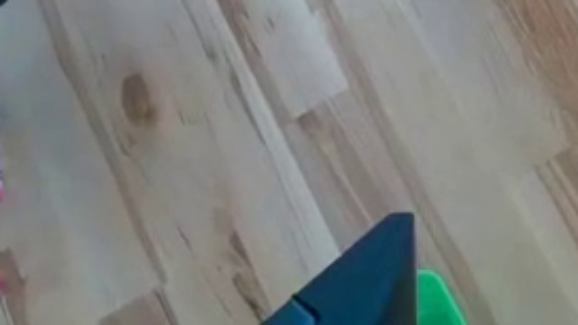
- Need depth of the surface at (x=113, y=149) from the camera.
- 16 inches
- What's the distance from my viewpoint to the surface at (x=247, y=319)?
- 14 inches
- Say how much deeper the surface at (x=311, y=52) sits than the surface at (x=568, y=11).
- 2 inches
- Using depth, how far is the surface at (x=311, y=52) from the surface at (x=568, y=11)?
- 5 inches
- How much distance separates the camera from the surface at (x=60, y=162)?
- 17 inches
